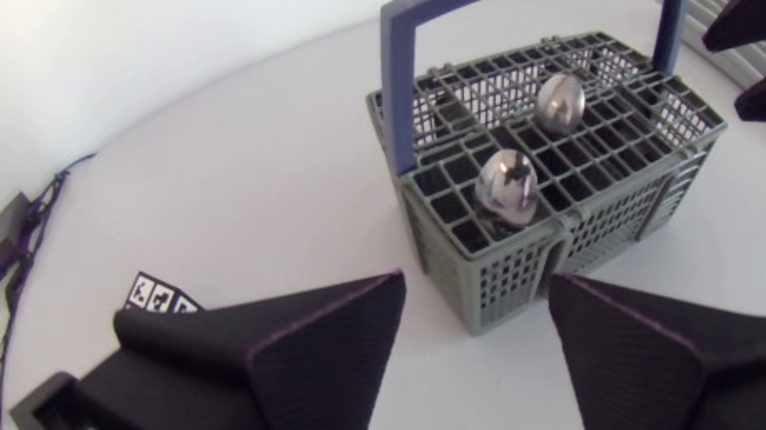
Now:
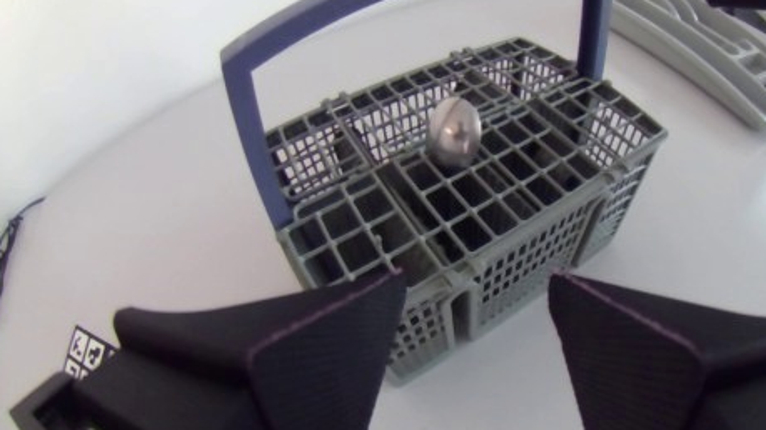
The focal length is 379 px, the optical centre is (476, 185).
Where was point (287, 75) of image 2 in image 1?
[363, 51]
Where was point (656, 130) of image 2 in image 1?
[718, 122]
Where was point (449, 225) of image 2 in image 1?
[558, 180]
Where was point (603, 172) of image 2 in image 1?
[677, 150]
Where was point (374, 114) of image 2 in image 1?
[480, 84]
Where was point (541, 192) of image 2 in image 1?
[629, 161]
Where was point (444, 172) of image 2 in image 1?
[550, 137]
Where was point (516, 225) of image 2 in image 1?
[609, 186]
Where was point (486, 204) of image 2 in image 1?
[586, 165]
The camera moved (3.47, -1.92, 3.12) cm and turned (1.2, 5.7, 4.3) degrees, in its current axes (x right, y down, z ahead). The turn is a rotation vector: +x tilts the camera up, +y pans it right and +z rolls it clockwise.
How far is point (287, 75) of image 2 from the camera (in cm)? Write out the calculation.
In image 1: (363, 51)
Lens distortion: too large to triangulate
Depth ≈ 47.4 cm
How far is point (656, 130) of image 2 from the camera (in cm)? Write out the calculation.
In image 1: (718, 122)
Lens distortion: too large to triangulate
Depth ≈ 21.7 cm
